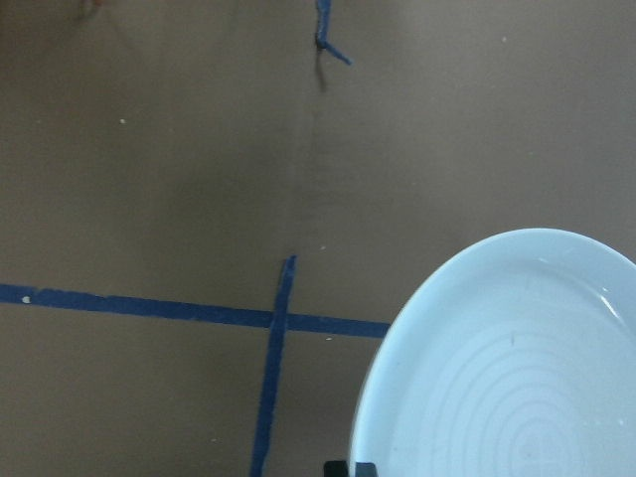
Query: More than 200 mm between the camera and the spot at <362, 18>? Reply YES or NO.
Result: YES
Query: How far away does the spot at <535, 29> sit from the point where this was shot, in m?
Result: The camera is separated from the spot at <535, 29> by 0.338 m.
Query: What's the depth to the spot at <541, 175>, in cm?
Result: The distance from the camera to the spot at <541, 175> is 33.0 cm.
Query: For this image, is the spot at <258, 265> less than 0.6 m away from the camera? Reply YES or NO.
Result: YES
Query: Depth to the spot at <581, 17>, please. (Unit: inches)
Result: Looking through the camera, the spot at <581, 17> is about 13.8 in away.
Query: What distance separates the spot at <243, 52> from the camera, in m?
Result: Along the camera's viewing axis, the spot at <243, 52> is 0.286 m out.
